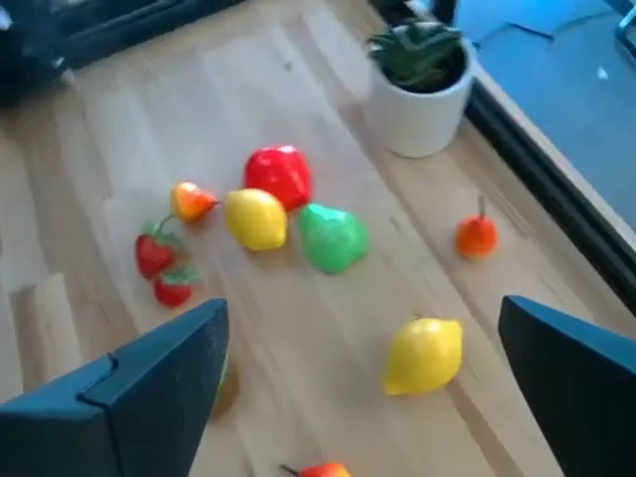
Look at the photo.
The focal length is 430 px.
the potted plant at <422, 81> to the spot at pixel <514, 74> dist	139 centimetres
depth at the spot at pixel <514, 74>	147 centimetres
lens-to-potted plant at <422, 81> distance	31 centimetres
estimated depth of the spot at pixel <176, 306>	33 centimetres
range delta the spot at pixel <627, 40> minus the spot at pixel <210, 57>	102 centimetres
the lemon at <424, 357> to the spot at pixel <176, 306> dist	19 centimetres
3D dist the spot at pixel <627, 40> to the spot at pixel <210, 57>	165 centimetres
